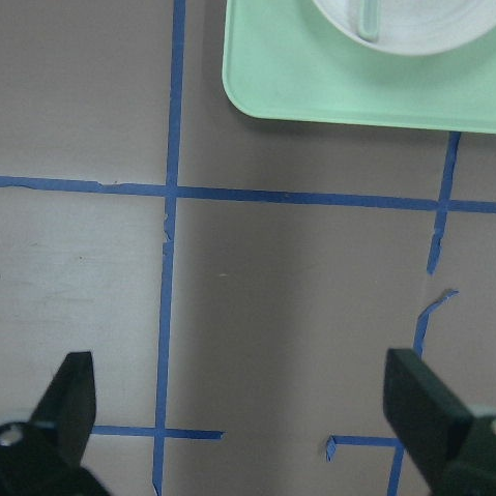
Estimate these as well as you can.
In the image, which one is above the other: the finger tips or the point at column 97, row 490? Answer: In the image, the finger tips are above the point at column 97, row 490.
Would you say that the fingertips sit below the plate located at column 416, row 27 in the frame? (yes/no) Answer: Yes.
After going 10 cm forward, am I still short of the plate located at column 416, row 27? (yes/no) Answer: Yes
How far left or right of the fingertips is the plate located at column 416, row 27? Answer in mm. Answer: About 155 mm to the right.
